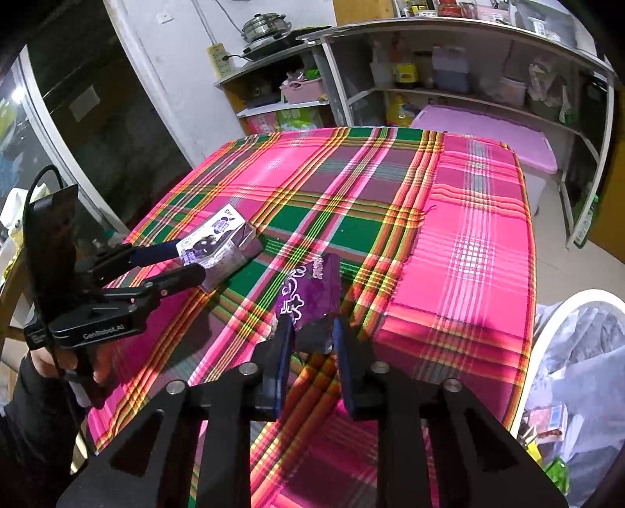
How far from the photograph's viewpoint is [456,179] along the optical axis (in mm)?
199

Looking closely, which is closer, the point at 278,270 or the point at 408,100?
the point at 278,270

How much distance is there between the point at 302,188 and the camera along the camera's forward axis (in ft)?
0.88

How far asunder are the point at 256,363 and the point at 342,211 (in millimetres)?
169

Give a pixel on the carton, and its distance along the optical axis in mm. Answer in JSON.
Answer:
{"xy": [220, 244], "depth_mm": 196}

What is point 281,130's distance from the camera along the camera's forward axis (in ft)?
3.86

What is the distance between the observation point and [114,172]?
203.3 cm

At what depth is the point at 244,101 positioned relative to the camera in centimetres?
115.0

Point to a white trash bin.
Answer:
[578,352]

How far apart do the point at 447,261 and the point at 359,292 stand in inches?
2.71

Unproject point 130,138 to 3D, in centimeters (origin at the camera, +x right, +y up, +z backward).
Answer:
(-219.0, 150.4, -201.1)

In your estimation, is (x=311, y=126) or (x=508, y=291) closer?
(x=508, y=291)

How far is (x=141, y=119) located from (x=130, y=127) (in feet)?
0.55

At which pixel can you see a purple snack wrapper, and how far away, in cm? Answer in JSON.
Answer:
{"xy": [308, 297], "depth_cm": 10.7}

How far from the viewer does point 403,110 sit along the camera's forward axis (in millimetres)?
925

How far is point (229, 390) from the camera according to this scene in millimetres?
66

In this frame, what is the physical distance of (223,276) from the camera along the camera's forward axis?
0.21 m

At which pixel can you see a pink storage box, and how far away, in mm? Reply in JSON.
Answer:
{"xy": [493, 134], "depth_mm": 542}

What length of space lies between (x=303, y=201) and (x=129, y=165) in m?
3.13

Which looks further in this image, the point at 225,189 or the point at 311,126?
the point at 311,126

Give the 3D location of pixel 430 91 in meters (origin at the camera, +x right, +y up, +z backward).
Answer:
(0.511, 0.733, -0.738)
